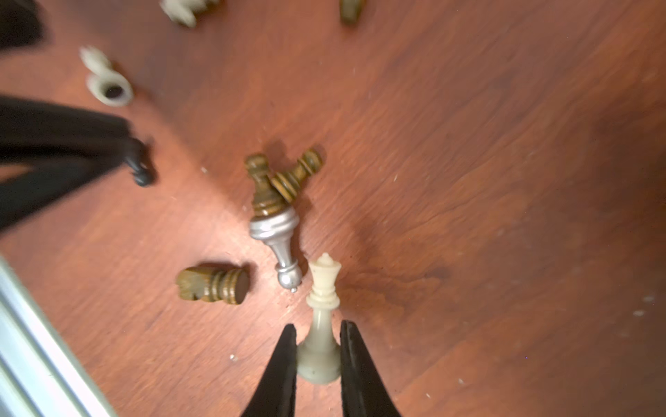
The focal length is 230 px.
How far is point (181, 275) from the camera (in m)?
0.129
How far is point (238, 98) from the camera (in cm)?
12.9
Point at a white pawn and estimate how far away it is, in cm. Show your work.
Pixel: (107, 84)
Opposite edges: (89, 89), (112, 68)
Size in pixels = √((112 − 89)² + (89 − 68)²) = 31 px
True size ≈ 1.7 cm
Distance from the camera = focal length × true size / size in pixels = 230 × 1.7 / 31 = 12.6 cm
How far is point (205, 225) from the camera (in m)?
0.134
